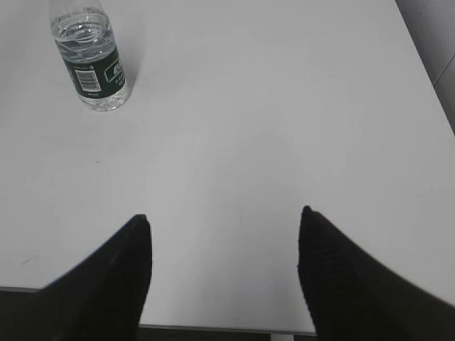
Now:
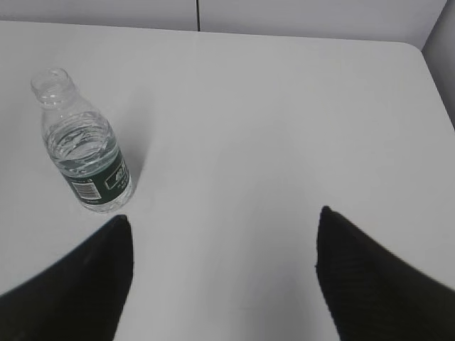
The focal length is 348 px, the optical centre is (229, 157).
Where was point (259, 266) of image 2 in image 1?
[243, 150]
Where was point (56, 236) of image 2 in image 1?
[60, 129]
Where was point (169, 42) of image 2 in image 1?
out of view
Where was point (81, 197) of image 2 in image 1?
[82, 89]
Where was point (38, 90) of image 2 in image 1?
out of view
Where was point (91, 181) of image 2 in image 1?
[92, 68]
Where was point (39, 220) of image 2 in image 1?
[44, 117]
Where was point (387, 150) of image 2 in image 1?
[358, 65]
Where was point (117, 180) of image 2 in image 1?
[115, 74]
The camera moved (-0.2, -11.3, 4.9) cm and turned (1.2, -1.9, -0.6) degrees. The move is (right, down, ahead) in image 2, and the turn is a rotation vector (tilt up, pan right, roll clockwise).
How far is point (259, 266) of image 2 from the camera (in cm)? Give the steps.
Same point in image 1: (243, 150)
Lens distortion: small
With the camera's turn undone = (243, 150) rotated by (-1.2, 1.9, 0.6) degrees = (255, 157)
Parallax in y = 157 - 266 = -109 px
Pixels from centre = 157 - 157 = 0 px
Depth = (focal length · move down - pixels from centre · move ahead) / parallax = (348 · (-11.3) - 0 · 4.9) / (-109) = (-3932.4 - 0) / (-109) = -3932.4 / (-109) = 36.1 cm
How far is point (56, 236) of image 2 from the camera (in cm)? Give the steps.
Same point in image 1: (60, 129)
Lens distortion: small
With the camera's turn undone = (60, 129) rotated by (-1.2, 1.9, 0.6) degrees = (75, 135)
Parallax in y = 135 - 236 = -101 px
Pixels from centre = 135 - 157 = -22 px
Depth = (focal length · move down - pixels from centre · move ahead) / parallax = (348 · (-11.3) - (-22) · 4.9) / (-101) = (-3932.4 - (-107.8)) / (-101) = -3824.6 / (-101) = 37.9 cm
